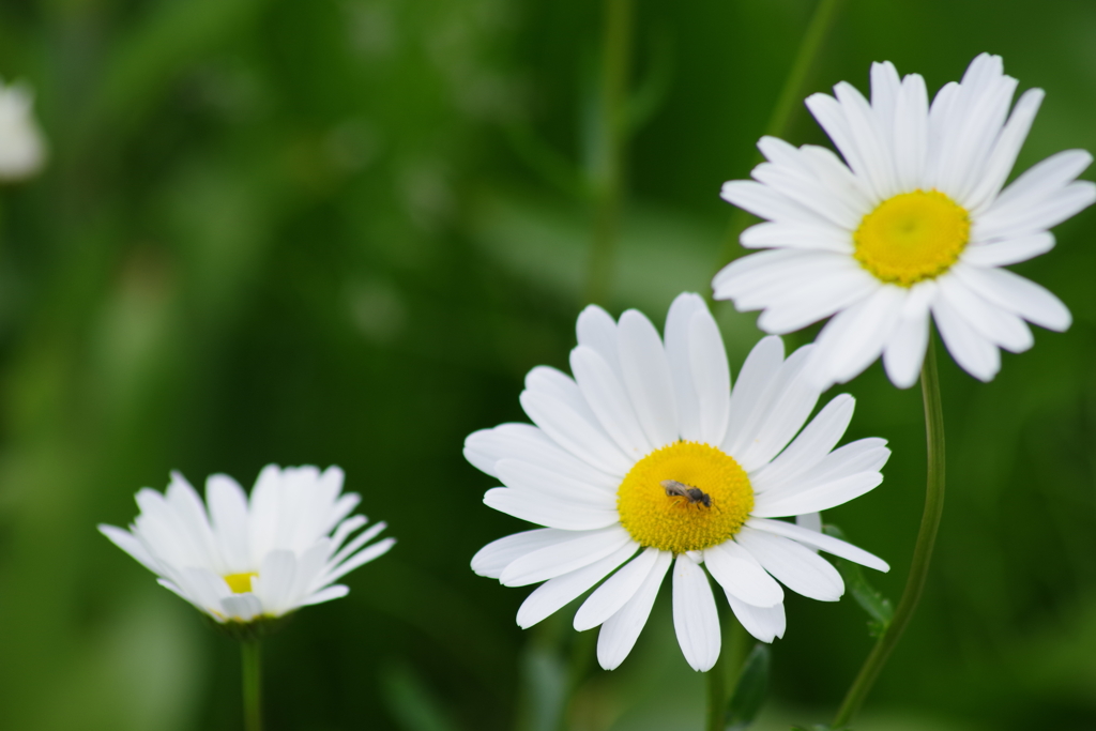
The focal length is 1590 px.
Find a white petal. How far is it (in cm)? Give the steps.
Location: (530, 453)
Edges: (466, 439), (620, 481)
Size in the image = sqrt((620 - 466)^2 + (481 - 439)^2) = 160 px
Real size: about 1.9 cm
Distance = focal length * real size / size in the image = 1590 * 1.9 / 160 = 18.9 cm
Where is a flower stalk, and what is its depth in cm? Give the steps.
Location: (917, 551)
Edges: (849, 722), (933, 337)
Size in the image = sqrt((933 - 849)^2 + (722 - 337)^2) = 394 px
Real size: about 4.4 cm
Distance = focal length * real size / size in the image = 1590 * 4.4 / 394 = 17.8 cm
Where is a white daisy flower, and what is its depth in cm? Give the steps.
Location: (672, 482)
Edges: (485, 498), (882, 465)
Size in the image = sqrt((882 - 485)^2 + (498 - 465)^2) = 398 px
Real size: about 4.6 cm
Distance = focal length * real size / size in the image = 1590 * 4.6 / 398 = 18.4 cm
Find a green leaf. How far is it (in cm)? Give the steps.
Location: (863, 590)
Edges: (826, 526), (885, 629)
Size in the image = sqrt((885 - 826)^2 + (629 - 526)^2) = 119 px
Real size: about 1.4 cm
Distance = focal length * real size / size in the image = 1590 * 1.4 / 119 = 18.7 cm
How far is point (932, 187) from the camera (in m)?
0.174
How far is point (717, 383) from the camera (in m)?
0.187
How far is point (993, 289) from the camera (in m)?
0.160
